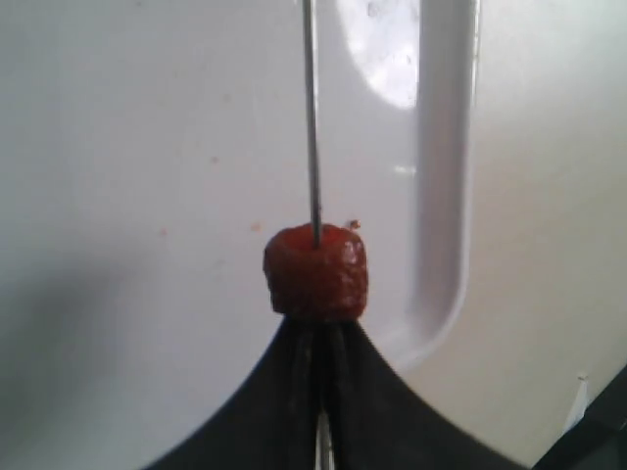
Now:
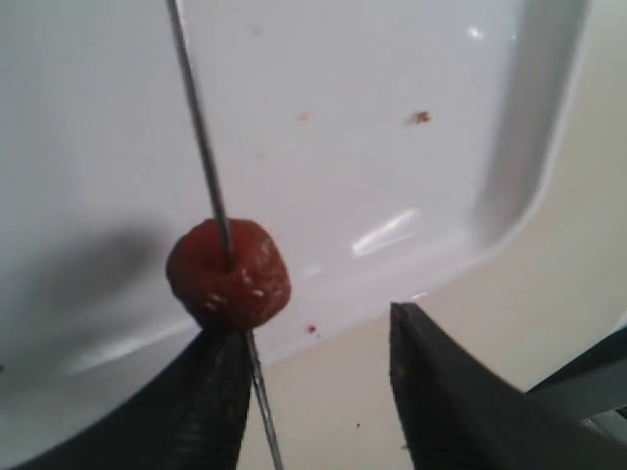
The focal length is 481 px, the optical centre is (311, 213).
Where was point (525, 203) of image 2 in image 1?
[455, 297]
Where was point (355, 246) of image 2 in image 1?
hidden
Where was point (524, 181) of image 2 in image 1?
[450, 277]
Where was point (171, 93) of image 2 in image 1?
[144, 210]
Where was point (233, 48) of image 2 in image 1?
[196, 173]
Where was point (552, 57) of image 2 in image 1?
[449, 172]
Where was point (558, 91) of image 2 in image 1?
[462, 200]
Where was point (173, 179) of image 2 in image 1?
[143, 285]
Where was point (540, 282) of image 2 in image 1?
[484, 376]
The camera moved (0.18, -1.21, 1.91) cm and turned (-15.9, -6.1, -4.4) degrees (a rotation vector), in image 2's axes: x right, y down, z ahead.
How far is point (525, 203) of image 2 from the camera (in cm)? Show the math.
Match in image 1: (455, 297)
Lens distortion: small
Without the rotation = (455, 297) rotated by (15.9, 6.1, 4.4) degrees = (509, 176)
Parallax in y = 176 − 203 = -27 px
Pixels from centre = 176 − 213 = -37 px
Depth = (focal length × move down − pixels from centre × move ahead) / parallax = (481 × (-1.21) − (-37) × 1.91) / (-27) = (-582.01 − (-70.67)) / (-27) = -511.34 / (-27) = 18.9 cm
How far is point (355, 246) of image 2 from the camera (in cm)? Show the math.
Match in image 1: hidden, so can't triangulate
Estimated depth ≈ 15.4 cm
